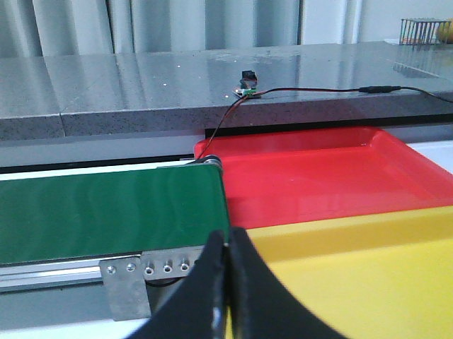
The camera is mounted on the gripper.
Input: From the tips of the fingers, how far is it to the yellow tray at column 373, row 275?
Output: ~0.282 m
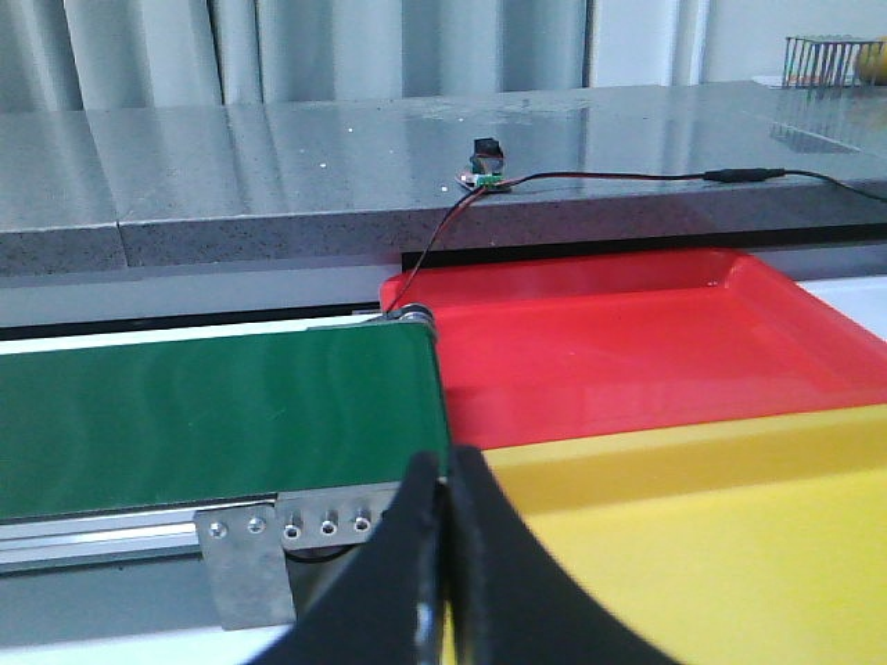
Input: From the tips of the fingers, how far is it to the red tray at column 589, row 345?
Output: ~0.429 m
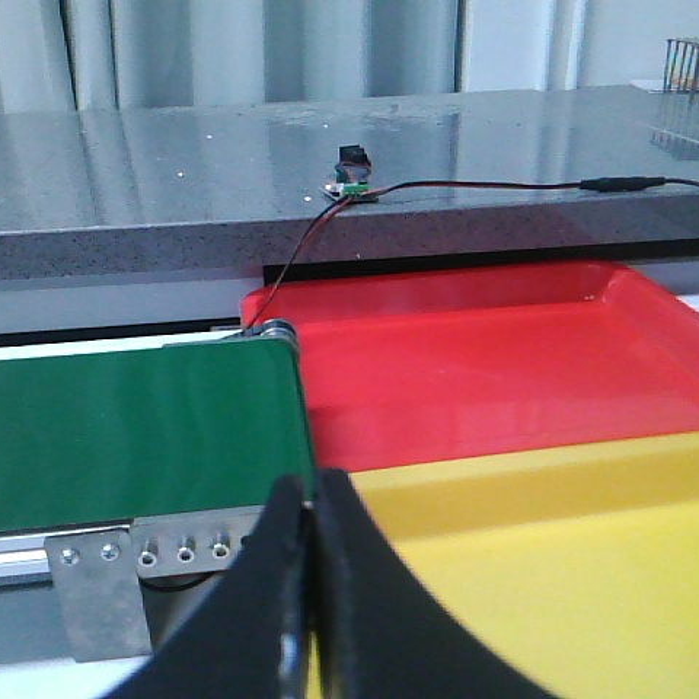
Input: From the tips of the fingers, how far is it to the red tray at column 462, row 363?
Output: ~0.430 m
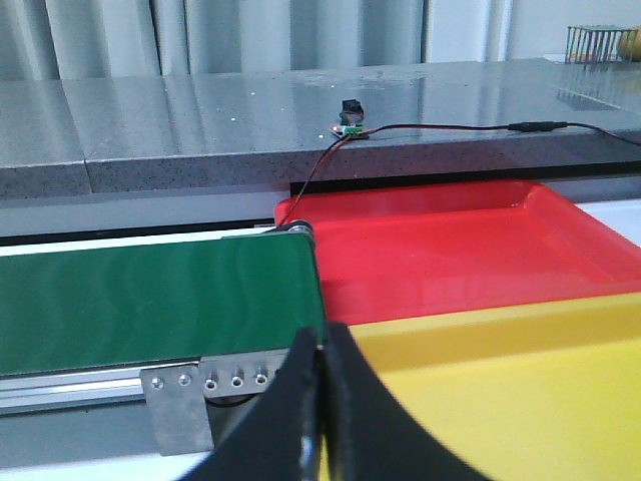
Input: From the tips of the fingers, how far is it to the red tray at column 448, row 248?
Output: ~0.439 m
